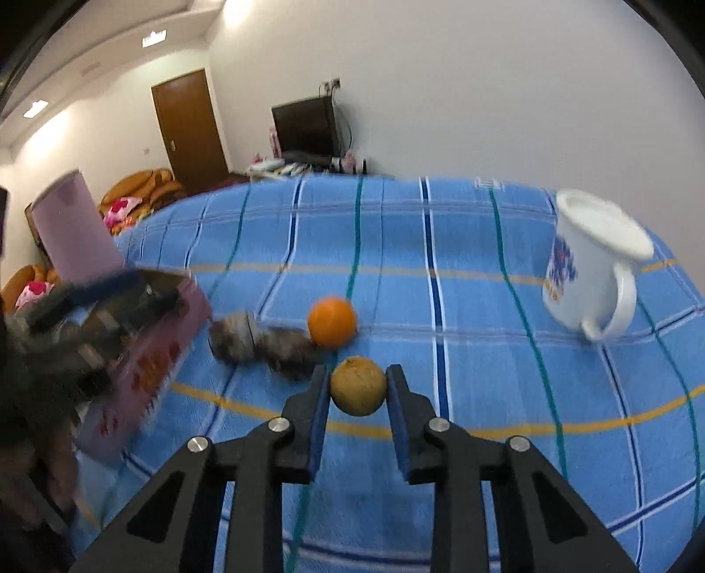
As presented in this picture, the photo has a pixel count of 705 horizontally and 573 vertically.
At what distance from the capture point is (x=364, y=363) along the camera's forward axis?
11.3cm

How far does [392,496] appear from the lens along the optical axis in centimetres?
11.9

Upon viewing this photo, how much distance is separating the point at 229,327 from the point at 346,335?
85mm

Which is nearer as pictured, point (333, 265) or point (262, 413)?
point (262, 413)

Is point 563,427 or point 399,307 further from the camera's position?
point 399,307

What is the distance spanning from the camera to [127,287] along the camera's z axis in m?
0.149

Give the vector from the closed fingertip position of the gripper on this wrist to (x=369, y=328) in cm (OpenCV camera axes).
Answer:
(0.9, -1.8, 8.1)

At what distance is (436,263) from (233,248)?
244 millimetres

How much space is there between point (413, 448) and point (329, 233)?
258 millimetres

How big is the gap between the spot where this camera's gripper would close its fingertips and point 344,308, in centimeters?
6.9

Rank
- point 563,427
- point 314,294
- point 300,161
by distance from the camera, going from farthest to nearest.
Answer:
point 300,161 → point 314,294 → point 563,427

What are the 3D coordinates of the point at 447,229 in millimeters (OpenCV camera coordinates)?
(95, -77, 263)

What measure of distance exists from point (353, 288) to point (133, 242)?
46.0cm

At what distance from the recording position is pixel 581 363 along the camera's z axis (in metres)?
0.154

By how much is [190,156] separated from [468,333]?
14.973 feet

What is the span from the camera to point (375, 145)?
1.411m

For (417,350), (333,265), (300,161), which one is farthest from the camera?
(300,161)

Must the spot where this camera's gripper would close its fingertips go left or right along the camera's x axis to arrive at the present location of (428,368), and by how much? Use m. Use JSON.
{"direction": "right", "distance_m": 0.048}

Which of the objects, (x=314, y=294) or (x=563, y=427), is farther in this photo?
(x=314, y=294)

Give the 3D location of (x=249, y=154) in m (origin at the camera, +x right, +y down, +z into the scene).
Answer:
(-1.368, -1.907, 2.894)

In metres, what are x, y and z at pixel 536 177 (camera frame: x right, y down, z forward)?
(0.737, -0.513, 0.832)

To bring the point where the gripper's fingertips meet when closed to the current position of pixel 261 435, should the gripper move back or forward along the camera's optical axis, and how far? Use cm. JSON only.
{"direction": "back", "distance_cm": 5.8}

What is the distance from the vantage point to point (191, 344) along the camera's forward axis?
0.217 m

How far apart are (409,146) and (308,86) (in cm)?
101.6

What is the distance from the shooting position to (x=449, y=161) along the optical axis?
1.128 meters

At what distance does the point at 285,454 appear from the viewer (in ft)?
0.225

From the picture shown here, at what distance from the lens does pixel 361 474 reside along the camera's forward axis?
0.429 ft
